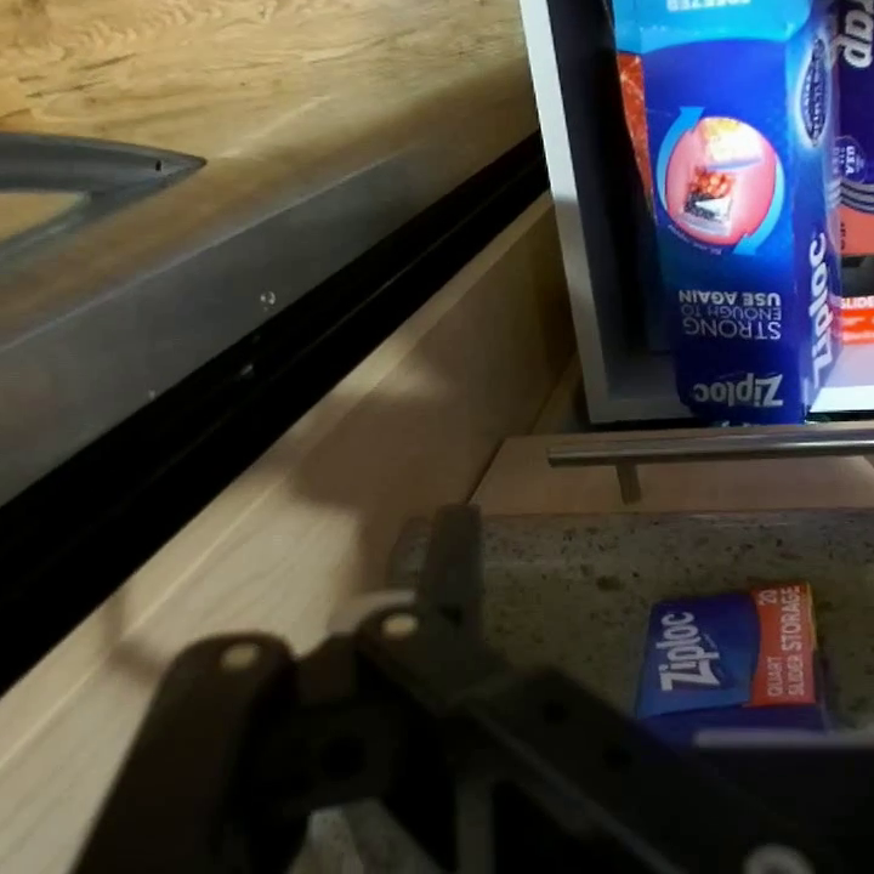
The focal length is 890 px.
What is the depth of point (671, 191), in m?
0.48
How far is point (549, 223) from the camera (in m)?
0.64
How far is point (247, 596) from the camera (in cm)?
28.5
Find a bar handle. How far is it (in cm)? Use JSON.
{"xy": [745, 444], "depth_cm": 41.0}
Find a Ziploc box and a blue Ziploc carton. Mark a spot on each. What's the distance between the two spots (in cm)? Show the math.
Ziploc box: at (730, 653), depth ≈ 30.3 cm
Blue Ziploc carton: at (864, 232), depth ≈ 57.1 cm
Difference in the image plane ≈ 24.9 cm
Depth difference = 57.1 − 30.3 = 26.8 cm
Straight-line distance = √(difference in the image plane² + depth difference²) = √(24.9² + 26.8²) = 36.6 cm
